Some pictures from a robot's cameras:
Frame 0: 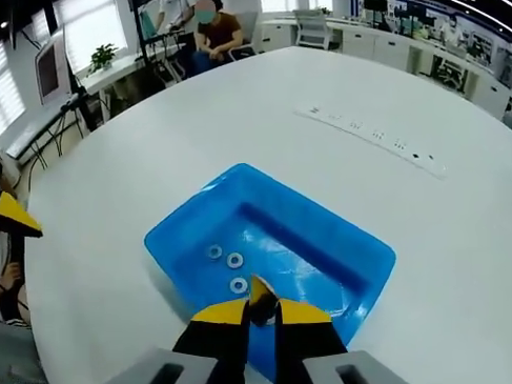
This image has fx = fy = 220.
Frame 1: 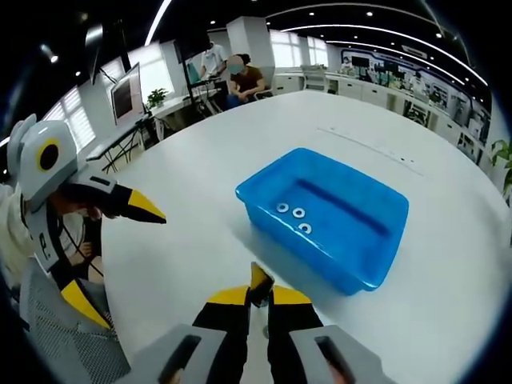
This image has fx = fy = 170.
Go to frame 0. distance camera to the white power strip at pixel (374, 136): 319 mm.
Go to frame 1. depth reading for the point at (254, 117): 514 mm.
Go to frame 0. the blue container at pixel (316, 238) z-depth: 188 mm.
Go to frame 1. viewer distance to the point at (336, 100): 627 mm.
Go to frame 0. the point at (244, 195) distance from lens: 229 mm.
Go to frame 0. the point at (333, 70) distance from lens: 551 mm.
